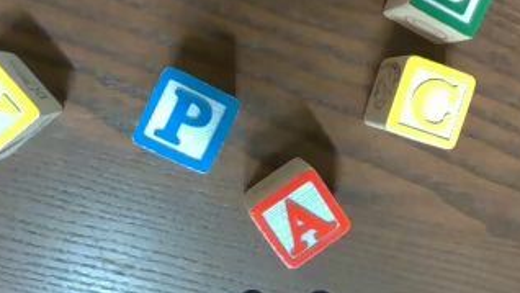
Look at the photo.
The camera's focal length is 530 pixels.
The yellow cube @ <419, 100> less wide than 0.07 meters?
Yes.
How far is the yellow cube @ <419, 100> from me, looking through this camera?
8.0 inches from the camera.
